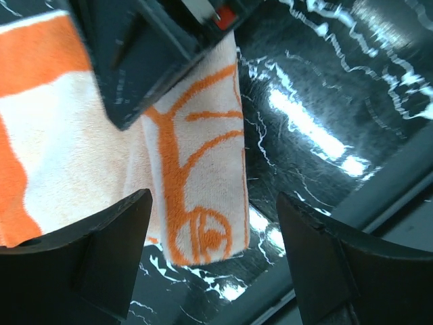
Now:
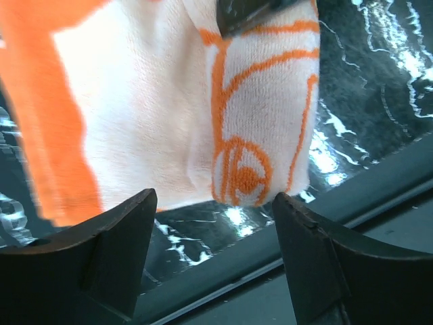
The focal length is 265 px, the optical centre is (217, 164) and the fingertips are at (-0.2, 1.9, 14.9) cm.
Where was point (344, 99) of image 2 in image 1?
[334, 119]
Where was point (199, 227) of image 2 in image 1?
[229, 264]
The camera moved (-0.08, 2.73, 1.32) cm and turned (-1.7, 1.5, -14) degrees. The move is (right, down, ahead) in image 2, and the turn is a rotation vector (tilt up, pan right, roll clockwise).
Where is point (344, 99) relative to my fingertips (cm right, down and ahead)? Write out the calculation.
Same point in image 1: (334, 119)
Lens distortion: small
Without the rotation = (334, 119) rotated by (1.7, -1.5, 14) degrees = (335, 140)
Shift in y = 140 − 99 = 41 px
Pixels from centre = 140 − 164 = -24 px
Depth = (focal length × move down − pixels from centre × move ahead) / shift = (265 × 2.73 − (-24) × 1.32) / 41 = (723.45 − (-31.68)) / 41 = 755.13 / 41 = 18.4 cm
Right of the camera = (x − centre x) × depth / focal length = (344 − 217) × 18.4 / 265 = 8.8 cm
Down from the camera = (y − centre y) × depth / focal length = (99 − 164) × 18.4 / 265 = -4.5 cm
Offset = (right, down, depth) − fingertips = (8.8, -4.5, 18.4) − (-0.2, 1.9, 14.9) = (9.0, -6.4, 3.5) cm
Between the fingers? no
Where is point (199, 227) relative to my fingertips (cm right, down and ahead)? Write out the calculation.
Same point in image 1: (229, 264)
Lens distortion: small
Without the rotation = (229, 264) rotated by (1.7, -1.5, 14) degrees = (199, 254)
Shift in y = 254 − 227 = 27 px
Pixels from centre = 254 − 164 = 90 px
Depth = (focal length × move down − pixels from centre × move ahead) / shift = (265 × 2.73 − 90 × 1.32) / 27 = (723.45 − 118.8) / 27 = 604.65 / 27 = 22.4 cm
Right of the camera = (x − centre x) × depth / focal length = (199 − 217) × 22.4 / 265 = -1.5 cm
Down from the camera = (y − centre y) × depth / focal length = (227 − 164) × 22.4 / 265 = 5.3 cm
Offset = (right, down, depth) − fingertips = (-1.5, 5.3, 22.4) − (-0.2, 1.9, 14.9) = (-1.3, 3.4, 7.5) cm
Between the fingers? no
